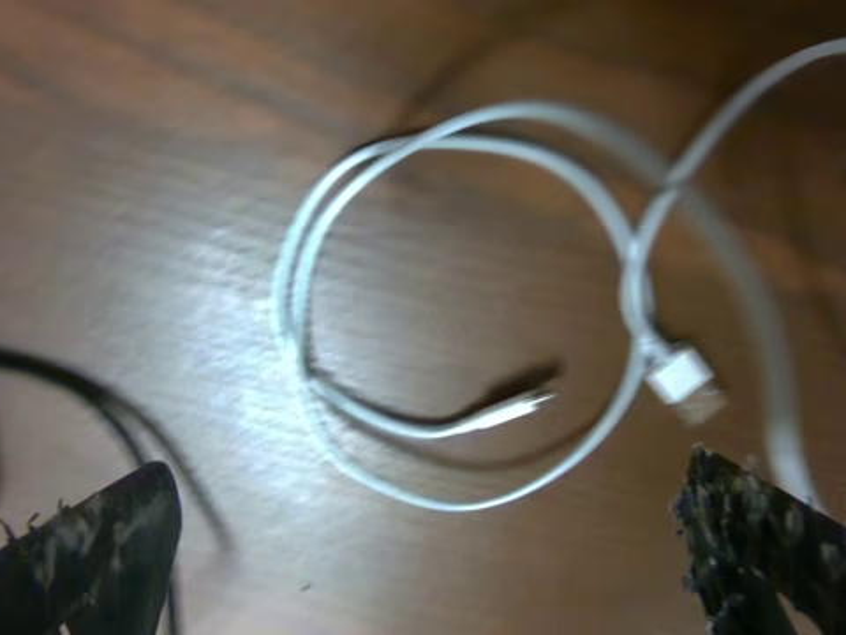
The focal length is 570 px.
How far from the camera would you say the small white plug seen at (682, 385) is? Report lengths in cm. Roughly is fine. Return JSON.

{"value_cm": 18}

